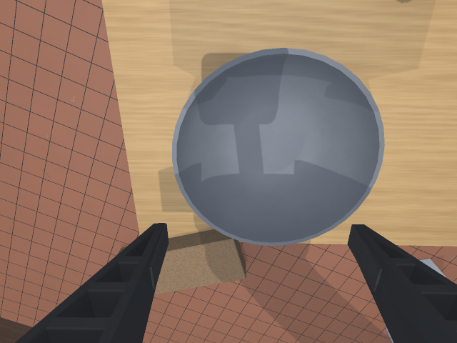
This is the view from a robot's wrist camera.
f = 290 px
Query: how much sideways and how much vertical for the gripper to target the box near (200, 261)
Result: Left: 3.6 centimetres and down: 11.6 centimetres
Query: Does the hand's line of travel pass pixel (313, 81) at a distance of 4 centimetres or less?
Result: Nope
Query: How far must the end effector travel sideways and vertically to aim directly at pixel (11, 91)?
Result: Left: 17.6 centimetres and up: 2.4 centimetres
Query: from the fingertips, is the bowl near (278, 146) under 20 centimetres away
Result: Yep
Query: is pixel (27, 193) on the gripper's right side
Result: Nope
